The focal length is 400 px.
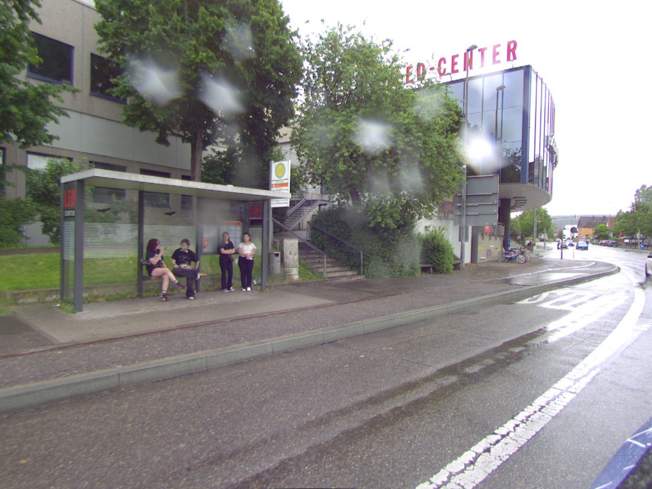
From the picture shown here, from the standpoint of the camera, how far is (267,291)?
34.9 ft

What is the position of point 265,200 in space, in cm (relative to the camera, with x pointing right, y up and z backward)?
(-159, 111, -1067)

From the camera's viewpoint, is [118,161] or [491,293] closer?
[491,293]

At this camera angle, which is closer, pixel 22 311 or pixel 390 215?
pixel 22 311

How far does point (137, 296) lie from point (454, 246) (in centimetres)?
1592

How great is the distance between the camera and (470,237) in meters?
26.3

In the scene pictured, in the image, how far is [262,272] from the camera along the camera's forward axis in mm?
10702

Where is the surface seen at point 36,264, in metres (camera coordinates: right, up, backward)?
(-6.80, -0.46, -9.33)

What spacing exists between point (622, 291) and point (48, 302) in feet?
53.6

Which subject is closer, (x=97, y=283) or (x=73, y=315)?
(x=73, y=315)

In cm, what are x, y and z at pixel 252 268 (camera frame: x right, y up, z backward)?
(-233, -72, -1278)

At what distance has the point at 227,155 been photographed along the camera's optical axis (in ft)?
70.3

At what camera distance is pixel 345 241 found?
15613 millimetres

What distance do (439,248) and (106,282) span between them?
49.3 feet

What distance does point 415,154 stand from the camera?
529 inches

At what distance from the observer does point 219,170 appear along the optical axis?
18.7 meters

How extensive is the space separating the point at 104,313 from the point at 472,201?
2114cm

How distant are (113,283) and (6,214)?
586 cm

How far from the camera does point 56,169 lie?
13.3 meters

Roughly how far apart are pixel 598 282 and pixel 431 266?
6.68 meters

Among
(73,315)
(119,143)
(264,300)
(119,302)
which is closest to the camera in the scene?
(73,315)

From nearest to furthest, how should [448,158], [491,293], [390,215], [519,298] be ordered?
[491,293] → [519,298] → [448,158] → [390,215]

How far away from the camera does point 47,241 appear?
12783mm
